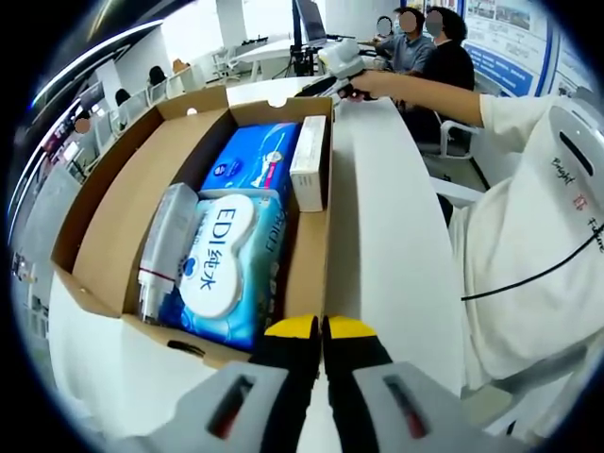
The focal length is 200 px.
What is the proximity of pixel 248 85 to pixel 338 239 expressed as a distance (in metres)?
0.686

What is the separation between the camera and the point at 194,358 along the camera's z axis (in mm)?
150

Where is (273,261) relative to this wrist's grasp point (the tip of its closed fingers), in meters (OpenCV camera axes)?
(-0.034, -0.022, 0.048)

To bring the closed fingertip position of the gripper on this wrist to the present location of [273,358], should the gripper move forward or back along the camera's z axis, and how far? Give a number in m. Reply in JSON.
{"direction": "back", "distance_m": 0.060}

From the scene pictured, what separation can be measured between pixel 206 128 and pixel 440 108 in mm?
431

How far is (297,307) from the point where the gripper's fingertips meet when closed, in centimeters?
5.6

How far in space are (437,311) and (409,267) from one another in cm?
6.0

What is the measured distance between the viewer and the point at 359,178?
0.266 m

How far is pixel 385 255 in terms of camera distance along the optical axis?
0.675 ft

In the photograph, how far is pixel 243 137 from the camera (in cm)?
23.5

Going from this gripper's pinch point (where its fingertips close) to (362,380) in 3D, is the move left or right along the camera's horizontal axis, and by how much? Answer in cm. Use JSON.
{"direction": "right", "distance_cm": 1.9}

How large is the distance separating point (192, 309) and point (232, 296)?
0.038 meters

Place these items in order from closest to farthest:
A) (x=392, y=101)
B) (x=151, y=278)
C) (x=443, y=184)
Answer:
(x=151, y=278), (x=443, y=184), (x=392, y=101)

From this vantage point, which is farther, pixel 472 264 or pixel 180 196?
pixel 472 264

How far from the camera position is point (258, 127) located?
24.6 centimetres

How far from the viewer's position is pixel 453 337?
0.150 m

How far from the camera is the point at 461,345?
0.143 metres

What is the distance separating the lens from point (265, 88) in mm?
508

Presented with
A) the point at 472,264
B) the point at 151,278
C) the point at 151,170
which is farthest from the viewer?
the point at 472,264

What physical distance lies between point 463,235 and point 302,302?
277mm

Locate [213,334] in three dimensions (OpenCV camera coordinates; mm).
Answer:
(-76, 79, 121)

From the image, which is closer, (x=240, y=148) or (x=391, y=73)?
(x=240, y=148)

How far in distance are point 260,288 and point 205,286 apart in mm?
44

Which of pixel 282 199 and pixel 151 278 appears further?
pixel 282 199

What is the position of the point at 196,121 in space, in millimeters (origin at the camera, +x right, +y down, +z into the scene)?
(-170, -156, 217)

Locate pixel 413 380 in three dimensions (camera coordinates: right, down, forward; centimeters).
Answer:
(3.4, 5.1, 4.7)

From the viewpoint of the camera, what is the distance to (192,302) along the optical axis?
0.405 ft
